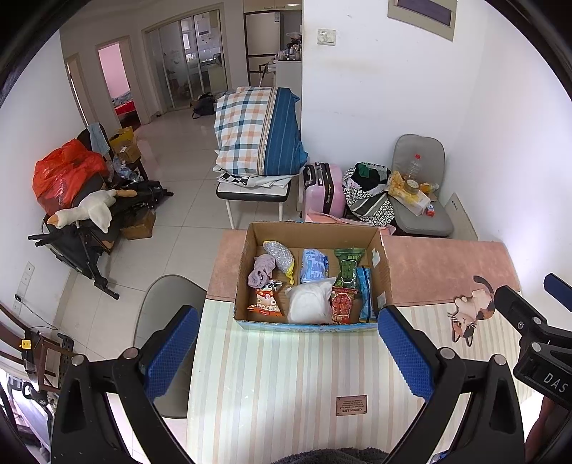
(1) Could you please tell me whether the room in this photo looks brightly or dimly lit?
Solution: The room looks brightly lit.
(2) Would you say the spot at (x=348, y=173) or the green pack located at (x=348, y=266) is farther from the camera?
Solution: The spot at (x=348, y=173).
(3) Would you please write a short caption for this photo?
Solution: A gripper reaches over a table toward an open cardboard box of assorted packets in a bright room.
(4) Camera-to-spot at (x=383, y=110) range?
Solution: 979 millimetres.
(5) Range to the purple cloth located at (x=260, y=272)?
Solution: 514 millimetres.
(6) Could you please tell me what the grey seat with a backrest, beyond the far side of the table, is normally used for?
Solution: It is a chair, which is normally used for sitting on.
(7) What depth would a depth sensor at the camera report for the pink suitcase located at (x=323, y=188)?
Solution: 1158 millimetres.
